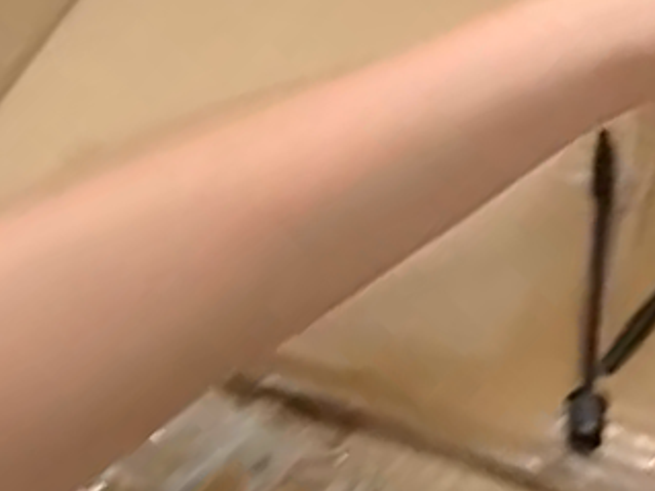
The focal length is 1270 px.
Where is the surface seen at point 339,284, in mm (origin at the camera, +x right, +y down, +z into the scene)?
(3, 8, 281)

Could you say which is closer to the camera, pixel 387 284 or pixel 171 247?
pixel 171 247

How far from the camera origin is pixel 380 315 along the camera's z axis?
0.351 meters

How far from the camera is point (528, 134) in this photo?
0.884 feet

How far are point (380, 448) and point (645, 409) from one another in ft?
0.226

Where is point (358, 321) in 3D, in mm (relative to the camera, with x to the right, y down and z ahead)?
(9, 21, 351)

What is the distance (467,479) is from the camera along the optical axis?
0.325m

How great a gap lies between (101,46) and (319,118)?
0.197 metres

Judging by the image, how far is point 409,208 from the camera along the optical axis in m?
0.270

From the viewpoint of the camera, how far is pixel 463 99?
261 mm

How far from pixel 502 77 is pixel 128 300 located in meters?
0.089

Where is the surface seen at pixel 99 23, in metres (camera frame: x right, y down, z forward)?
(-0.079, -0.077, 0.441)

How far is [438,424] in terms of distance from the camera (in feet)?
1.092

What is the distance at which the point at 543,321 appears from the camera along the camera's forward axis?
339mm

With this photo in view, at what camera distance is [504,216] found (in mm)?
358

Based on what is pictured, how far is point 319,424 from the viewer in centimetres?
34.3

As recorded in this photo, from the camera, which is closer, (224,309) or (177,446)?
(224,309)

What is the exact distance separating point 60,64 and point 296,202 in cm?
19.8

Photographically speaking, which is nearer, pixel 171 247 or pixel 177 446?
pixel 171 247

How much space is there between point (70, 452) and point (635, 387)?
14.2cm

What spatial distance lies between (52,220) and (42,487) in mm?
56
